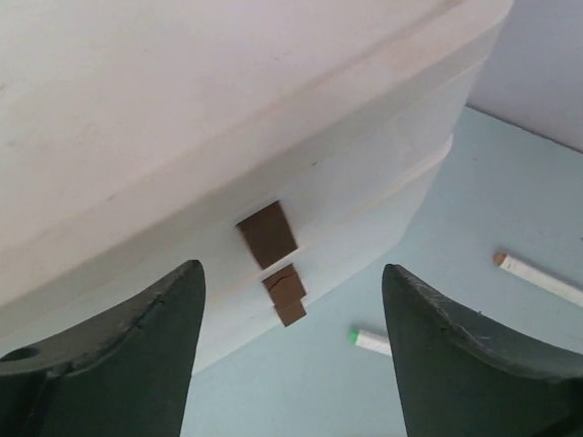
Prompt: Which is further off, the surface at x=178, y=361 or the surface at x=237, y=160? Answer in JSON.
Response: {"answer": "surface at x=237, y=160"}

Prompt: Estimate the camera's range to the surface at x=103, y=305. Use inches. Answer in JSON.
Response: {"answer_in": 5.9}

Prompt: how much behind the surface at x=481, y=374 is the surface at x=10, y=204
Use inches. Answer in JSON.
Response: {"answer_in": 3.2}

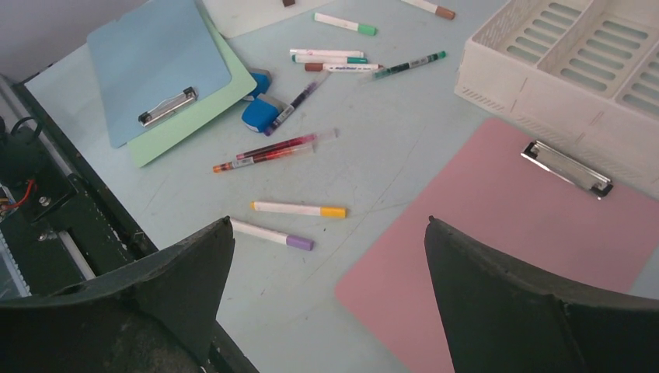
Prompt: Which is further off, the surface at x=581, y=132 or the surface at x=102, y=222? Answer in JSON.
Response: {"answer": "surface at x=102, y=222"}

Prompt: Estimate the camera's range to the surface at x=311, y=299. Use inches. Answer in JSON.
Response: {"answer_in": 14.5}

Prompt: how much behind the surface at x=22, y=291 is the surface at x=193, y=48
Use inches. Answer in JSON.
Response: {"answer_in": 6.2}

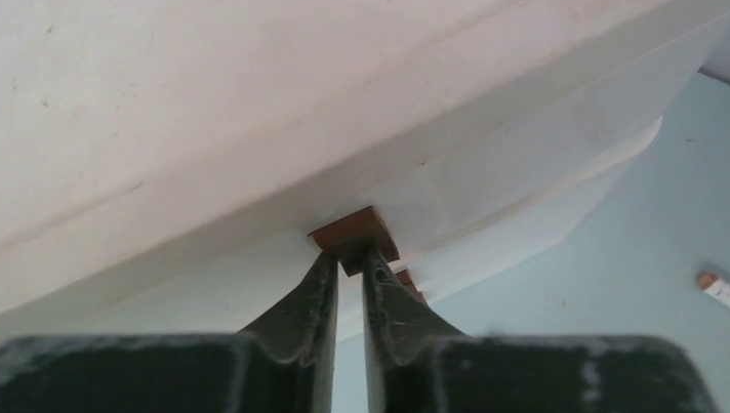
Prompt: Which is further off, the surface at x=617, y=213 or the surface at x=191, y=121? Answer in JSON.
Response: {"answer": "surface at x=617, y=213"}

Prompt: Estimate the camera's range to the surface at x=109, y=307. Use inches. Answer in JSON.
Response: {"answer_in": 4.4}

Prompt: how much behind the surface at x=581, y=409 is the surface at x=92, y=120
Use inches. Answer in JSON.
Response: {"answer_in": 3.7}

